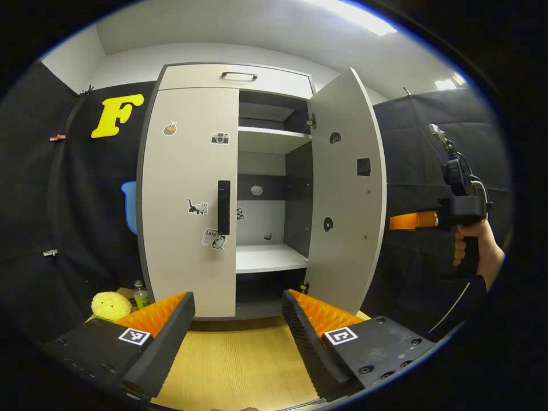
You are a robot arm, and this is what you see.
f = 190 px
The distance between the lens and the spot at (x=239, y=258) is 589 mm.
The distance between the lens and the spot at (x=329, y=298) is 411 mm.
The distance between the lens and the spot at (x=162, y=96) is 378 mm.
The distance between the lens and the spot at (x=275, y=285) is 740 mm.
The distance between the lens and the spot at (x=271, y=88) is 480 mm.
